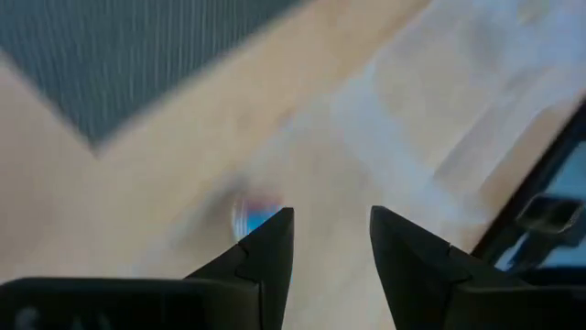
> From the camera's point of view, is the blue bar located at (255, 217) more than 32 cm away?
No.
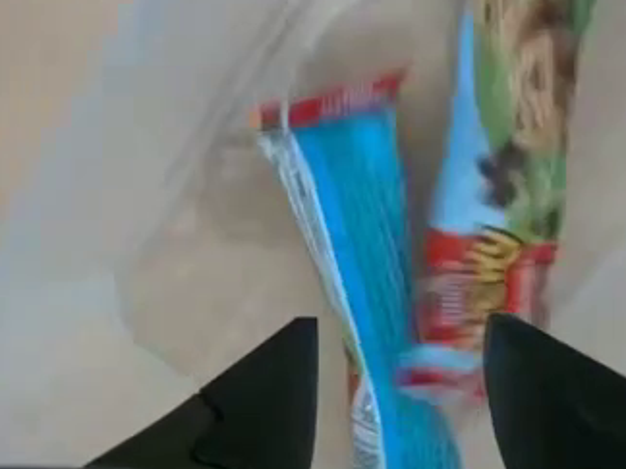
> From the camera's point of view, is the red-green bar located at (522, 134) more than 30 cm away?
No.
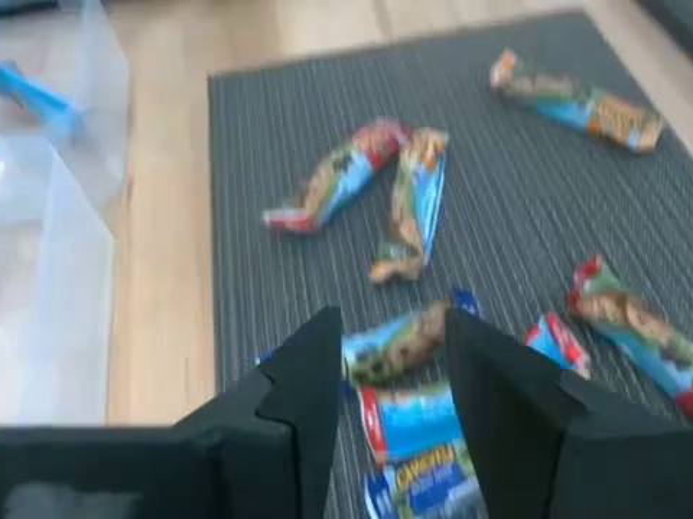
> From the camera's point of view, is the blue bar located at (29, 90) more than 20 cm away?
Yes.
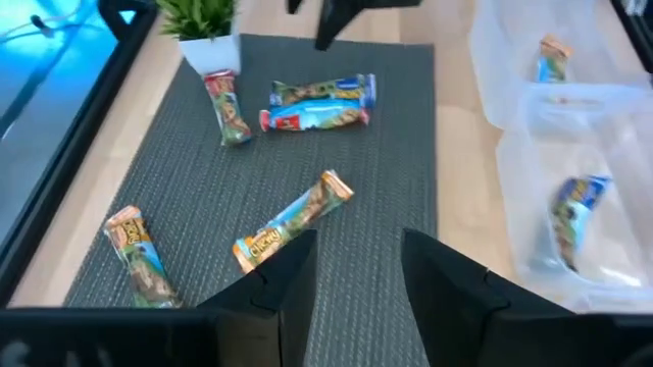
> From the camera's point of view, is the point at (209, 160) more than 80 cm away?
No.
